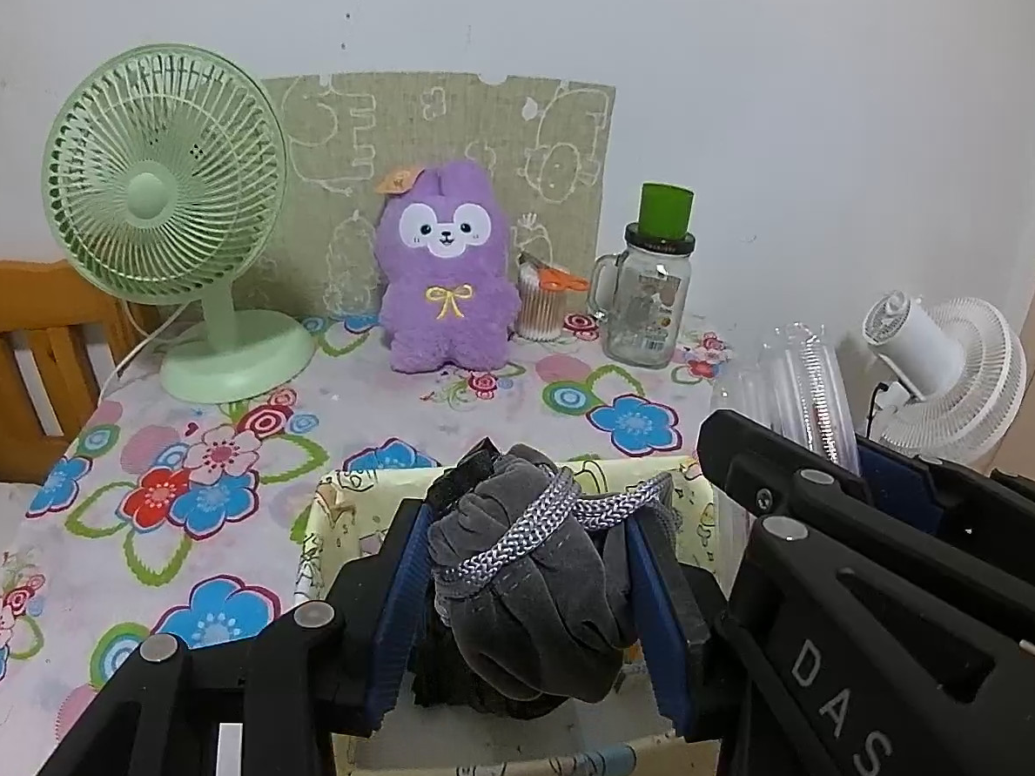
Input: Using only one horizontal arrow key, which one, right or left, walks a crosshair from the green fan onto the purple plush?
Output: right
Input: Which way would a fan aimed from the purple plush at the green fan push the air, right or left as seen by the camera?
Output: left
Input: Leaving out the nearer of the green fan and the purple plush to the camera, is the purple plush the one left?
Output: yes
